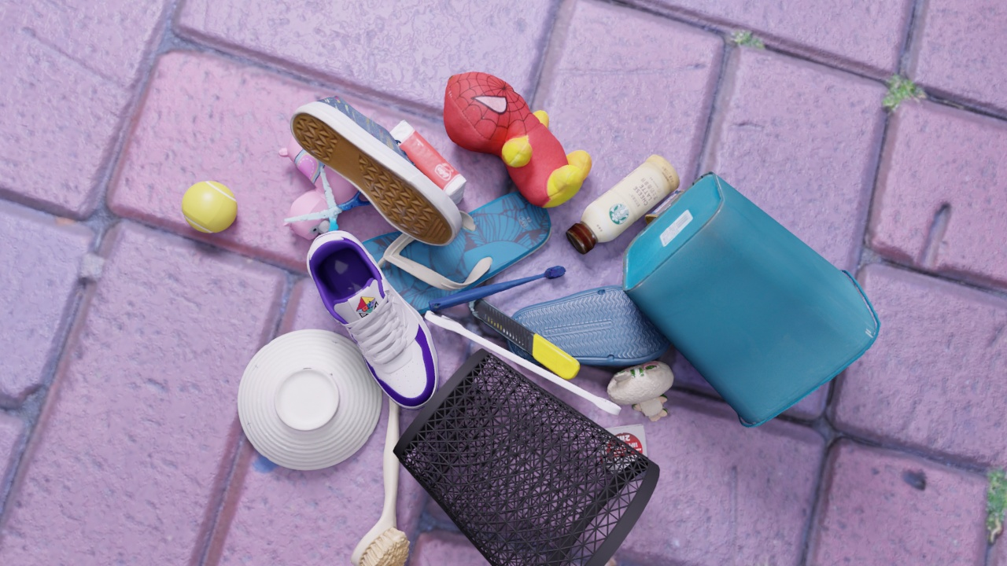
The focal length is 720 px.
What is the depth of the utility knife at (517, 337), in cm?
91.4
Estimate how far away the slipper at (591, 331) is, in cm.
93.5
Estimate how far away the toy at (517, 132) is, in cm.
92.3
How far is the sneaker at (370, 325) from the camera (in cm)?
85.0
